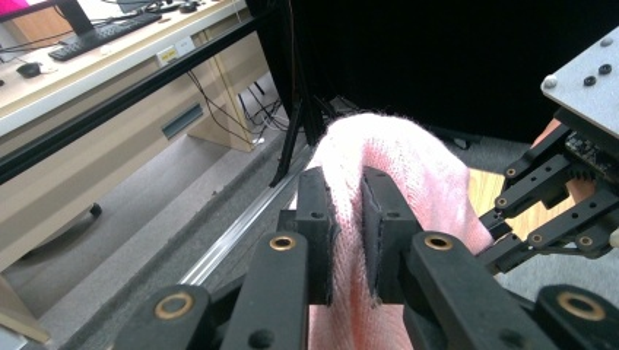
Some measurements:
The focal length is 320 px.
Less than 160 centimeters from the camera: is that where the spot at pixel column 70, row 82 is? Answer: Yes
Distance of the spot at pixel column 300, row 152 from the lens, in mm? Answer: 1661 millimeters
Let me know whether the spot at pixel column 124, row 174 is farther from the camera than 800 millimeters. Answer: Yes
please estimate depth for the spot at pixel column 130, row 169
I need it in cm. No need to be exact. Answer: 124 centimeters
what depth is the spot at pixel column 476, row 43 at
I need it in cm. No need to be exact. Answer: 115 centimeters
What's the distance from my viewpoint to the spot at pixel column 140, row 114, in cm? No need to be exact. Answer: 122 centimeters
